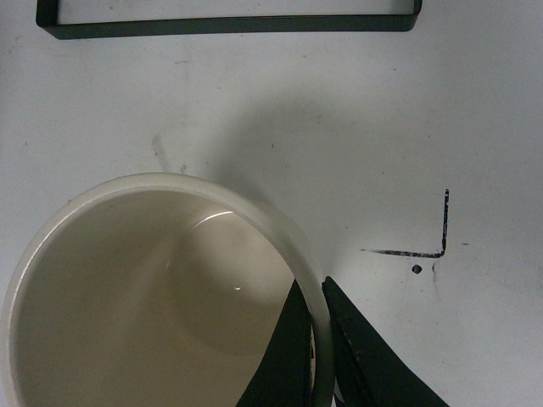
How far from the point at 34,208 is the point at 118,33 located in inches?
4.83

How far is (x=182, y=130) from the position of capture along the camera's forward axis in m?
0.198

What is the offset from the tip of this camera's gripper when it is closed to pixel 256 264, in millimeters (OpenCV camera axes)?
(-15, 5, 65)

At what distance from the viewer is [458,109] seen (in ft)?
0.568

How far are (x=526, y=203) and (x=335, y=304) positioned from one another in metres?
0.140

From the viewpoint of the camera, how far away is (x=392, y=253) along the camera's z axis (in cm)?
17.5

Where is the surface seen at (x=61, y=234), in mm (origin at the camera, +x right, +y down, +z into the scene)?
(-58, 7, 93)

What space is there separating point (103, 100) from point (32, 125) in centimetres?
5.4

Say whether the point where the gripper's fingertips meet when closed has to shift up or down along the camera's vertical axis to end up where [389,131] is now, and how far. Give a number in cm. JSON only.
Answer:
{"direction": "up", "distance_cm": 6.3}

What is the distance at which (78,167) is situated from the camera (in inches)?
8.24

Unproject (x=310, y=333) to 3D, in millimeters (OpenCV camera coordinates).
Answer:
(9, 28, 76)

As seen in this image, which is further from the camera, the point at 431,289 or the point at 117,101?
the point at 117,101

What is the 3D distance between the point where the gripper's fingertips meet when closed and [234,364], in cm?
8.0

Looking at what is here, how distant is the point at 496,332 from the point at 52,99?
0.289m

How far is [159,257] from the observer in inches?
6.25

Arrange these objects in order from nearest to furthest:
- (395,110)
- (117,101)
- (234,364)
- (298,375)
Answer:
(298,375)
(234,364)
(395,110)
(117,101)

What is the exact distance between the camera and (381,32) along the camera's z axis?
0.183 m

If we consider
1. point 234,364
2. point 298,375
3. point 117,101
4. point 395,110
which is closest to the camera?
point 298,375

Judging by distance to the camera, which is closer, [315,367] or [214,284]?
[315,367]

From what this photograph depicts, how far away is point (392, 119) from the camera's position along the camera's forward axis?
0.178 meters

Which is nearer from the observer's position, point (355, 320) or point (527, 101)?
point (355, 320)

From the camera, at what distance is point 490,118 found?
17.1 centimetres

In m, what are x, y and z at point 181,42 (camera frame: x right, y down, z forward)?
(-0.054, -0.099, 0.201)

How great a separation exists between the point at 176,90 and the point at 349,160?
109 millimetres

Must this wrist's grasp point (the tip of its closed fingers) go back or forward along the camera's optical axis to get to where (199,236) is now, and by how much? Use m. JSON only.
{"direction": "forward", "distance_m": 0.067}

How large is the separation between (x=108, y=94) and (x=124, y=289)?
0.132 meters

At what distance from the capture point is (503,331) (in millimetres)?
164
